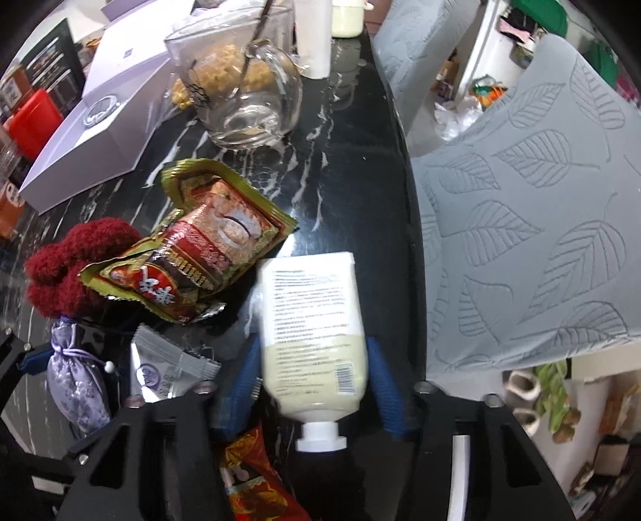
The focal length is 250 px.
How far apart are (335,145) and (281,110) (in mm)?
72

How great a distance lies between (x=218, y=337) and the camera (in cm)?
12.7

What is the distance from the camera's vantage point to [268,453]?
0.342ft

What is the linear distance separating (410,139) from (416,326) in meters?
1.440

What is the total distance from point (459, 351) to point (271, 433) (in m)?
0.288

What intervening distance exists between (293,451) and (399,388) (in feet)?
0.242

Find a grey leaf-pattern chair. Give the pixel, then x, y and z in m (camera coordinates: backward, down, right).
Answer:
(521, 221), at (-0.229, -0.067, 0.264)

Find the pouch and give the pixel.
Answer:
[76,385]

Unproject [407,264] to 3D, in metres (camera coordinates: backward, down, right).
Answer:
(-0.145, -0.005, 0.057)

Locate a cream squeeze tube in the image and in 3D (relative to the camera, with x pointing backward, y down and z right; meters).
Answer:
(313, 313), at (-0.118, 0.019, -0.001)

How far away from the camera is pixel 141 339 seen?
9.0 centimetres

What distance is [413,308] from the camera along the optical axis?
136 millimetres

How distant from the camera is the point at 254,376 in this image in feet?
0.309

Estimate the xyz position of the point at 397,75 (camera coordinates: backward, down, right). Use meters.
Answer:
(-0.368, -0.411, 0.169)

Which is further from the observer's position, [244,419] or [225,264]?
[225,264]

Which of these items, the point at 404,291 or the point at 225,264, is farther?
the point at 404,291

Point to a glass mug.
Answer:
(240,88)

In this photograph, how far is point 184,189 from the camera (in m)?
0.110

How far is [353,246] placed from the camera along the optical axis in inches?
5.79

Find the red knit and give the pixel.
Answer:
(68, 265)

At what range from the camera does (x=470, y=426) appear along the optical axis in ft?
0.190

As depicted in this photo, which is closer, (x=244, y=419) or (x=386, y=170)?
(x=244, y=419)

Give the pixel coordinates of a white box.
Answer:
[100, 120]
